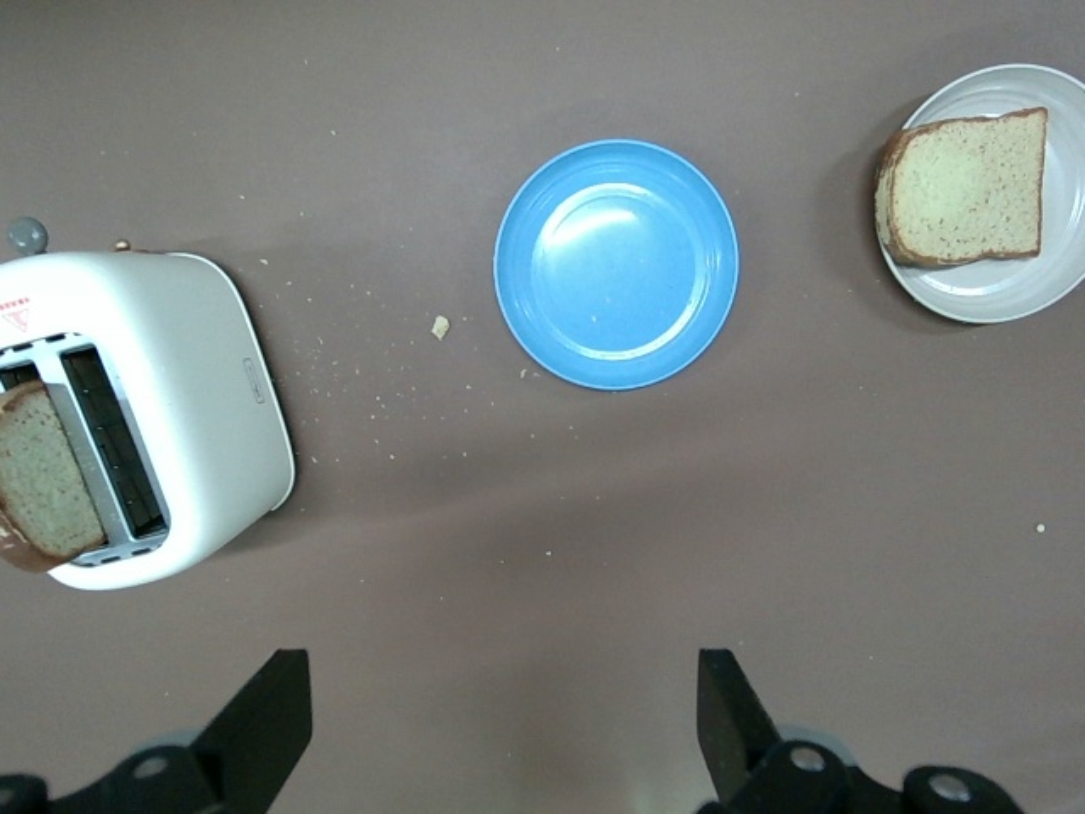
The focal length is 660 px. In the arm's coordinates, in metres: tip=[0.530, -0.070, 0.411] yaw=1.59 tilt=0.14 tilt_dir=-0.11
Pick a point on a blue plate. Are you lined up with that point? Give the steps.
Blue plate: pixel (616, 253)
Spot straight below the gripper: (544, 378)
Offset right in the image ≈ 0.062 m
Offset up in the image ≈ 0.105 m
Image right, in the arm's axes = (cos(yaw), sin(yaw)) = (cos(1.59), sin(1.59)) = (-0.019, 1.000)
Image up, in the arm's axes = (-sin(yaw), cos(yaw)) = (-1.000, -0.019)
Move = offset right * image right + offset up * image up = 0.062 * (-0.019, 1.000) + 0.105 * (-1.000, -0.019) = (-0.106, 0.060) m
Goal = tip + move = (0.530, -0.070) + (-0.106, 0.060) = (0.424, -0.010) m
Length of the move = sqrt((-0.106)^2 + 0.060^2) = 0.122 m
Lined up (within 0.02 m)? 0.122 >= 0.02, so no
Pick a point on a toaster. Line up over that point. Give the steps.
Toaster: pixel (141, 346)
Spot straight below the gripper: (544, 378)
Offset right in the image ≈ -0.250 m
Offset up in the image ≈ 0.054 m
Image right, in the arm's axes = (cos(yaw), sin(yaw)) = (cos(1.59), sin(1.59)) = (-0.019, 1.000)
Image up, in the arm's axes = (-sin(yaw), cos(yaw)) = (-1.000, -0.019)
Move = offset right * image right + offset up * image up = -0.250 * (-0.019, 1.000) + 0.054 * (-1.000, -0.019) = (-0.049, -0.251) m
Goal = tip + move = (0.530, -0.070) + (-0.049, -0.251) = (0.481, -0.321) m
Length of the move = sqrt((-0.049)^2 + (-0.251)^2) = 0.256 m
Lined up to begin with (within 0.02 m)? 0.256 >= 0.02, so no
